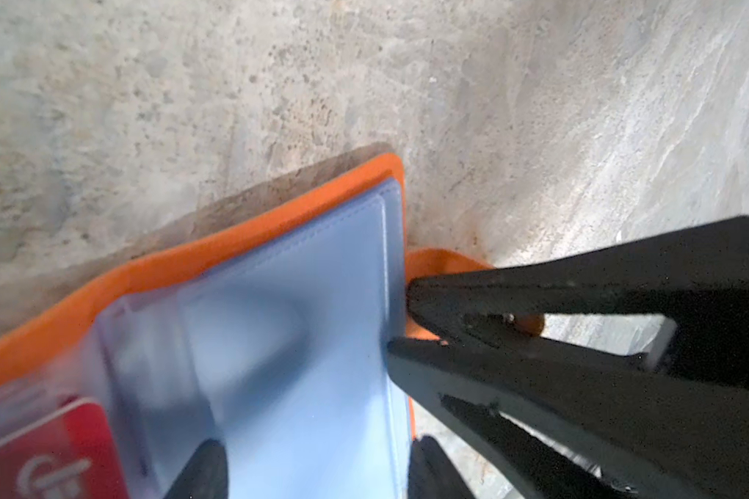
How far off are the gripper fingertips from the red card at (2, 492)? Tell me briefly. Right now, the red card at (2, 492) is 5.1 centimetres from the gripper tips.
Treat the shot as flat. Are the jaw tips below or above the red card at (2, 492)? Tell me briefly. In the shot, the jaw tips are above the red card at (2, 492).
